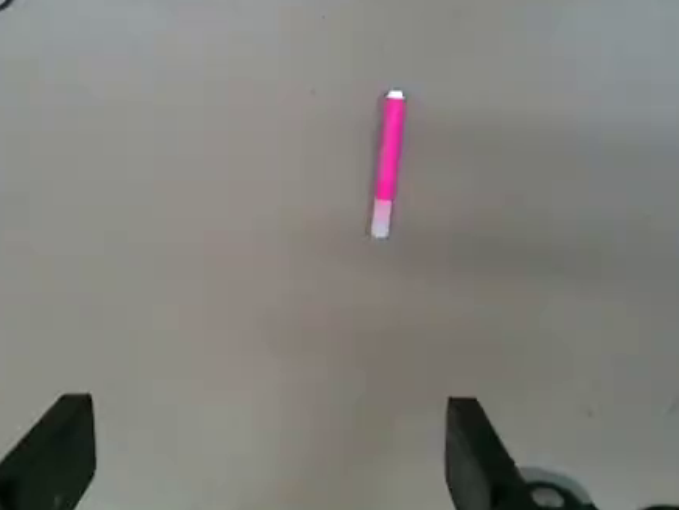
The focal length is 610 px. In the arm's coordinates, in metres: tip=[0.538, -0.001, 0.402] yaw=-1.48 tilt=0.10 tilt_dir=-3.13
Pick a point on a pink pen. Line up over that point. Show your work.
Pink pen: pixel (386, 164)
Where the gripper would land: (307, 164)
Gap right in the picture ≈ 0.070 m
Gap up in the picture ≈ 0.003 m
Picture right, in the arm's axes = (cos(yaw), sin(yaw)) = (cos(-1.48), sin(-1.48)) = (0.091, -0.996)
Picture up, in the arm's axes = (-sin(yaw), cos(yaw)) = (0.996, 0.091)
Move = gap right × picture right + gap up × picture up = 0.070 × (0.091, -0.996) + 0.003 × (0.996, 0.091) = (0.009, -0.069) m
Target = tip + move = (0.538, -0.001) + (0.009, -0.069) = (0.547, -0.070) m
Distance to move = √(0.009² + (-0.069)²) = 0.070 m
Lined up before moving (within 0.02 m)? 0.070 ≥ 0.02, so no
